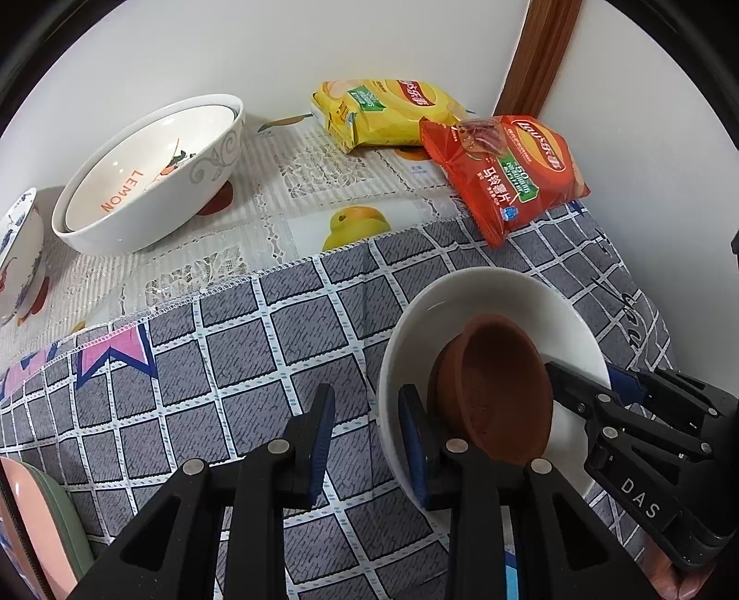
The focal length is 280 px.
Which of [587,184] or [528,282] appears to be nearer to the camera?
[528,282]

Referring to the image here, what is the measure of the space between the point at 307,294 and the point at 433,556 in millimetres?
168

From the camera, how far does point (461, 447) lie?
7.4 centimetres

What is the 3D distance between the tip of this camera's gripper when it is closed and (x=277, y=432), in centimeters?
5.2

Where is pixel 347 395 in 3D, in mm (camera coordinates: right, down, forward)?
(-10, 39, 148)

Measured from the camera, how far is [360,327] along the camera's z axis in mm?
163

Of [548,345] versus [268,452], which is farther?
[548,345]

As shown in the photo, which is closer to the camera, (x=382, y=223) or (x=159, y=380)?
(x=159, y=380)

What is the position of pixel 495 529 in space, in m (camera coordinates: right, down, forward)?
(0.028, 0.045, 0.045)

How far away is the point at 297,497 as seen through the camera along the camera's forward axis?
0.063m

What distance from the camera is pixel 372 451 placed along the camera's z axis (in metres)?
0.137

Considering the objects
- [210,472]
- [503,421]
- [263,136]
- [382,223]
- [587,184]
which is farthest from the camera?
[587,184]

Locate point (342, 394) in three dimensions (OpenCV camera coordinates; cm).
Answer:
(-1.2, 3.9, 14.8)

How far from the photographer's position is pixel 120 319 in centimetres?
14.4

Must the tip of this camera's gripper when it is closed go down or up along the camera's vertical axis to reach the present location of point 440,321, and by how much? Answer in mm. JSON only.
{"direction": "up", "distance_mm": 35}

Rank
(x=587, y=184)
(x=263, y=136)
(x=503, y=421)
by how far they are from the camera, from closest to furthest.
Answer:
1. (x=503, y=421)
2. (x=263, y=136)
3. (x=587, y=184)

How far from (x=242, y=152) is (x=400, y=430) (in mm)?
293

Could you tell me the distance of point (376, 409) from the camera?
146 millimetres

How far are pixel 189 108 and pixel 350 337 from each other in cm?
28.9

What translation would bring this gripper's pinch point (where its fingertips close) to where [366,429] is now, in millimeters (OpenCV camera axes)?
(1, 22, 11)

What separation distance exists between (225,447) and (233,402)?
2.6 cm

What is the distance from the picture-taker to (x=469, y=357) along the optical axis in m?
0.126

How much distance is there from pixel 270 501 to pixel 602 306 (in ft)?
0.890

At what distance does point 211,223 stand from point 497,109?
507 millimetres

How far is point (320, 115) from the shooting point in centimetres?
24.2

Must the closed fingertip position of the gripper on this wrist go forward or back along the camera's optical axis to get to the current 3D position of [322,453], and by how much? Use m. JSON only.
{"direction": "back", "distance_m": 0.047}

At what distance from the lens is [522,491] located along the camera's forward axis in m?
0.060
